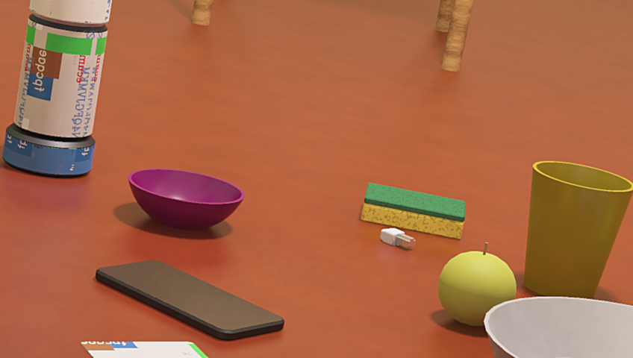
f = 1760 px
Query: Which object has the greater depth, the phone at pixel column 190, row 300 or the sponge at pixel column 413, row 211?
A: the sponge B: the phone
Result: A
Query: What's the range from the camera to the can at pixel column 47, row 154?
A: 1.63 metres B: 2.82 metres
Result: A
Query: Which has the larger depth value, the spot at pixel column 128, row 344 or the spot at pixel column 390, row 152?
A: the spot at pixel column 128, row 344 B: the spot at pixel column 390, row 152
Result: B
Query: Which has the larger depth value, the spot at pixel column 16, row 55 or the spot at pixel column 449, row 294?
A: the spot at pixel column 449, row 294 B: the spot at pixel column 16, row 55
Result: B
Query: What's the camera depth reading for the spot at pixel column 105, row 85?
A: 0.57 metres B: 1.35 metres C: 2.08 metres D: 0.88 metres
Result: C
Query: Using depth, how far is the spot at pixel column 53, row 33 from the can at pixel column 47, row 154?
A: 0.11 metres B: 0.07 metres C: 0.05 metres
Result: A
